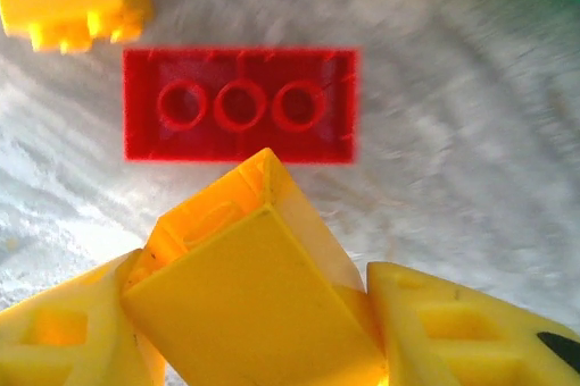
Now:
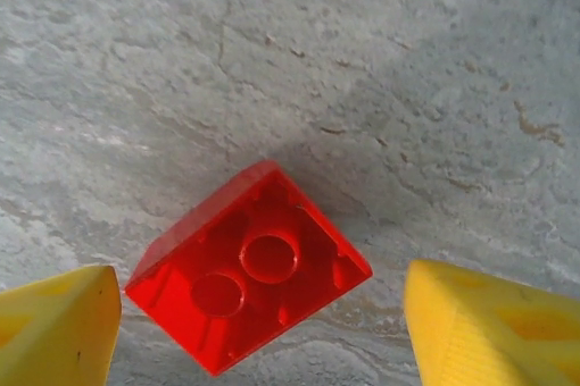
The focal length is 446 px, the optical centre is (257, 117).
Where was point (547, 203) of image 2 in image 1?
out of view
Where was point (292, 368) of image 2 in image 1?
out of view
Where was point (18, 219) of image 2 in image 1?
out of view
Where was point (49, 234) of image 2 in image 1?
out of view
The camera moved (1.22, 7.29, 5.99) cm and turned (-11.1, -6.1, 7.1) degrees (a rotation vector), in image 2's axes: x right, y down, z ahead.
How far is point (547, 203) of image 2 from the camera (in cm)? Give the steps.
Same point in image 1: out of view, so can't triangulate
Depth ≈ 10.9 cm
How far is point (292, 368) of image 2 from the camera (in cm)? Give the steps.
Same point in image 1: out of view, so can't triangulate
Depth ≈ 13.2 cm
